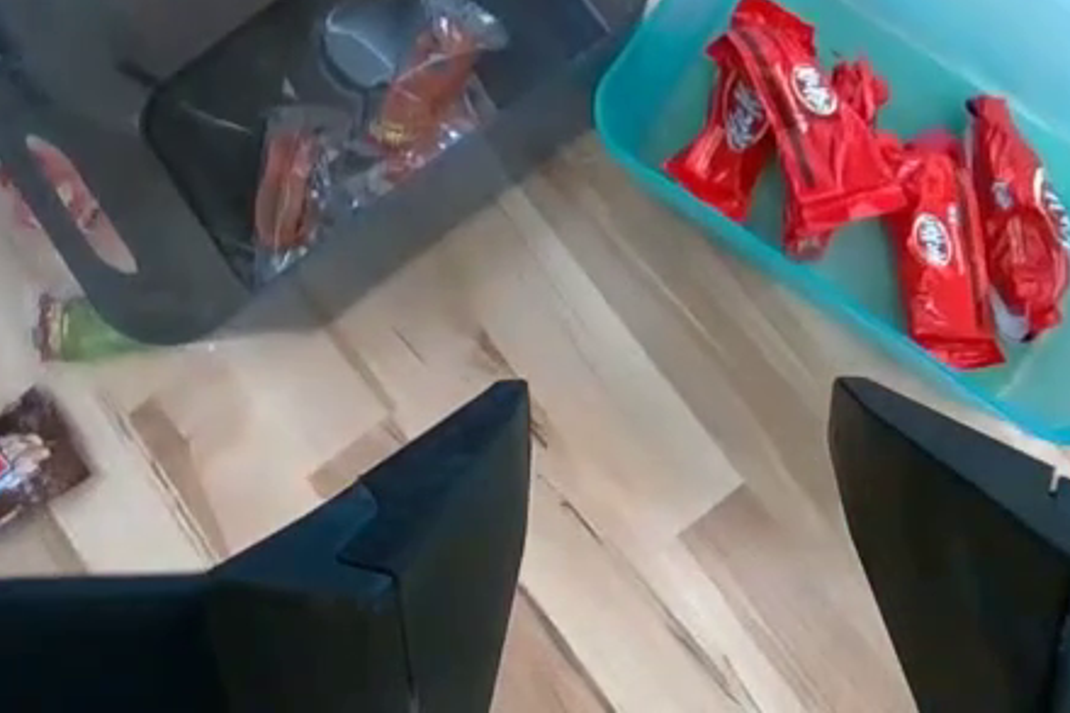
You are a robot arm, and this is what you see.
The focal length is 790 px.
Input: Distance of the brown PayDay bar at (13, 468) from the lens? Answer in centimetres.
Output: About 29.0 cm.
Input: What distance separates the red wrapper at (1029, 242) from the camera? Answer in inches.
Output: Roughly 10.9 in.
